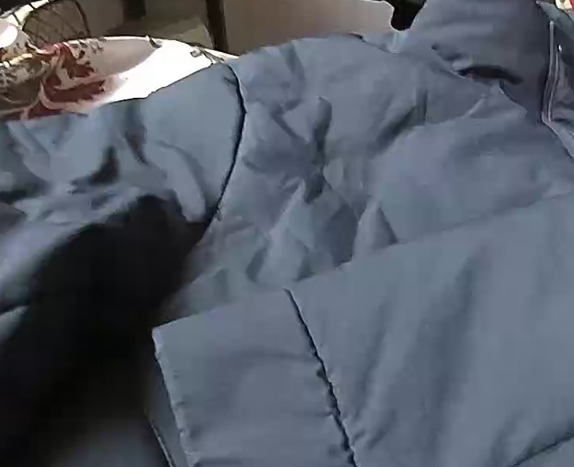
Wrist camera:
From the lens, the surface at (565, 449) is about 99 millimeters away.
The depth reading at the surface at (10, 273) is 119 millimeters.
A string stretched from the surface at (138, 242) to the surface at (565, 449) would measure 142 millimeters.
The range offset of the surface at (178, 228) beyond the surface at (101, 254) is 32 millimeters.
